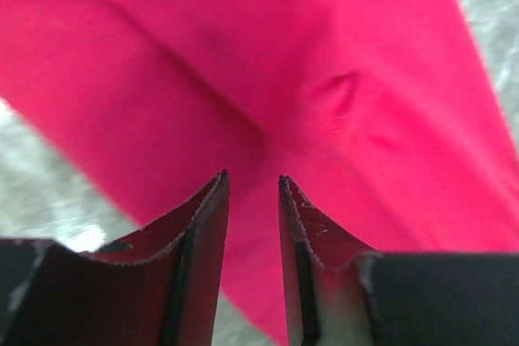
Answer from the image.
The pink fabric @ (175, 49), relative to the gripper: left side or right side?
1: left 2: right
1
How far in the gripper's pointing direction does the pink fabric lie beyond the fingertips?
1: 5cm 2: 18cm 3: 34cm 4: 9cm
1
